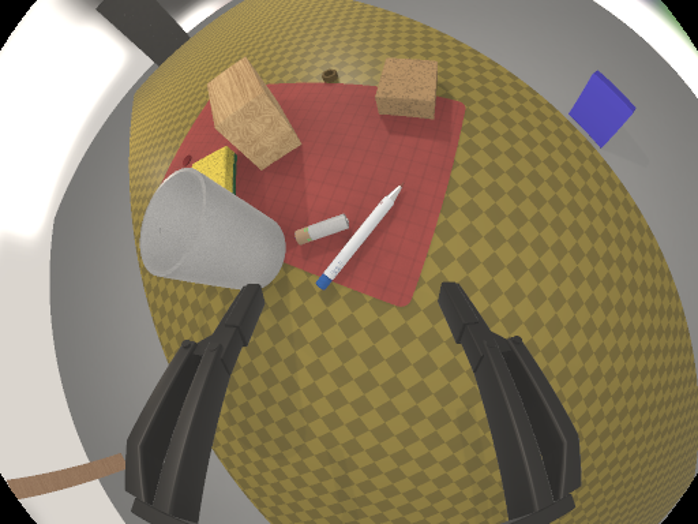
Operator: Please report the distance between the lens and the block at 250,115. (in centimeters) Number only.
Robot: 19.8
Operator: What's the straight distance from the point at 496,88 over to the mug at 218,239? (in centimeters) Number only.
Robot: 34.7
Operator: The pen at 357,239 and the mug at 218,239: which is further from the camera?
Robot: pen
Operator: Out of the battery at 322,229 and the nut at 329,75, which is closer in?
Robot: battery
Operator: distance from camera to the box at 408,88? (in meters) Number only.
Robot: 0.217
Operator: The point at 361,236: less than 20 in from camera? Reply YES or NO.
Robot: YES
